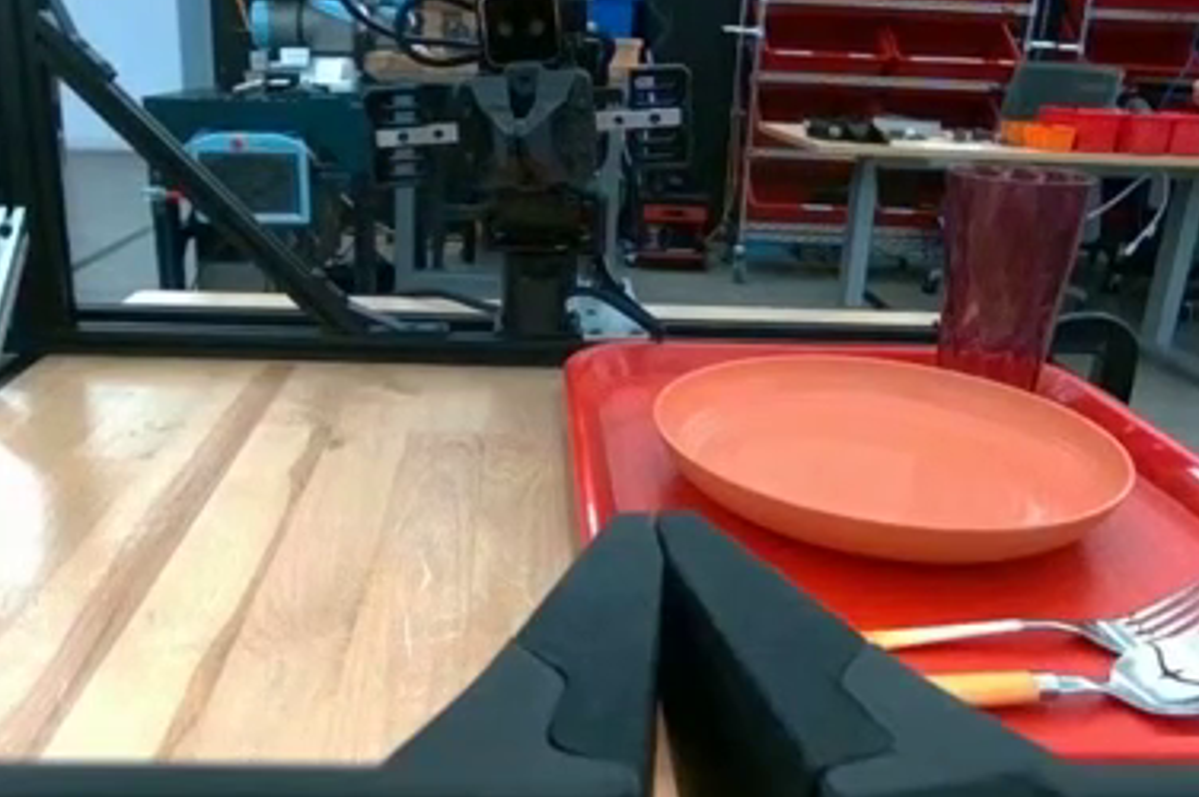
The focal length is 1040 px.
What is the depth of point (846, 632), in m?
0.075
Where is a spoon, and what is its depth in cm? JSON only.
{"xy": [1191, 674], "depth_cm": 37.7}
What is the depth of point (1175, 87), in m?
3.617
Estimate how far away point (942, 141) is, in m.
3.465
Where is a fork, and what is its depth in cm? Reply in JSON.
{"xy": [1197, 604], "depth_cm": 44.8}
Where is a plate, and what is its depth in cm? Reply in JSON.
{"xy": [894, 460], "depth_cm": 58.7}
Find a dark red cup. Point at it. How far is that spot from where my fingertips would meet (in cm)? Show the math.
Where the fingertips would meet: at (647, 551), depth ≈ 10.9 cm
Dark red cup: at (1012, 212), depth ≈ 62.8 cm
Ahead = object depth - fingertip depth = 62.8 - 10.9 = 51.9 cm
Right of the fingertips ≈ 27.4 cm
Down from the fingertips ≈ -11.9 cm
Distance = √(ahead² + right² + down²) = √(51.9² + 27.4² + (-11.9)²) = 59.9 cm
